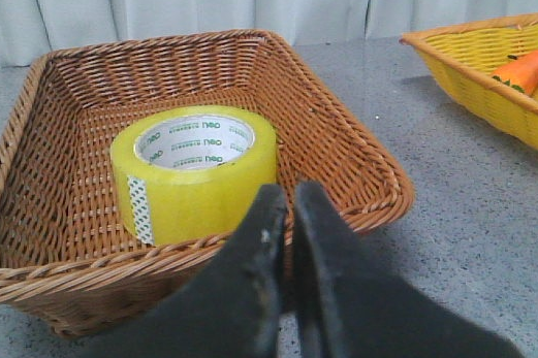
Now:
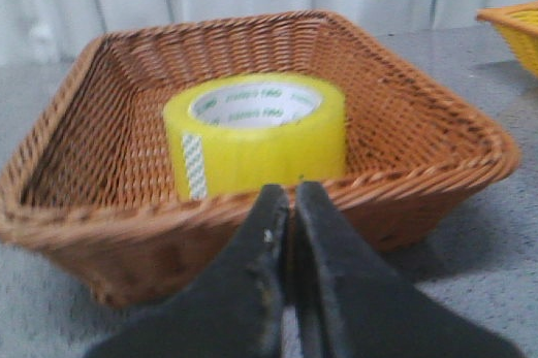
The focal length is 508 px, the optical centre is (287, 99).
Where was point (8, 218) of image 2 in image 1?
out of view
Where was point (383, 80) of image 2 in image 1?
[312, 110]
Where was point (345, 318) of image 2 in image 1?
on the gripper
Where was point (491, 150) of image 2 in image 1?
[391, 192]
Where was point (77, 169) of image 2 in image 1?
[30, 207]
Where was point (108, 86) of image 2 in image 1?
[55, 109]
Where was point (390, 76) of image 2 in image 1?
[318, 107]
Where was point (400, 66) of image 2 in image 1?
[327, 99]
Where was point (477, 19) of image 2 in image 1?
[401, 41]
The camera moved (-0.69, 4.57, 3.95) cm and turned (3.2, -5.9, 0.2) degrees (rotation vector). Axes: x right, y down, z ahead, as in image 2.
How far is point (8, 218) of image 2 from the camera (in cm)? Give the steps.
Match in image 1: out of view, so can't triangulate
Depth ~ 20.1 cm
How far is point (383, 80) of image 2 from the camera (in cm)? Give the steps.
Match in image 1: (312, 110)
Lens distortion: small
With the camera's turn undone = (312, 110) rotated by (-3.2, 5.9, -0.2) degrees = (365, 139)
Shift in y = 139 - 80 = 59 px
Pixels from centre = 139 - 99 = 40 px
Depth = (focal length * move down - pixels from centre * move ahead) / shift = (508 * 4.57 - 40 * 3.95) / 59 = (2321.56 - 158) / 59 = 2163.56 / 59 = 36.7 cm
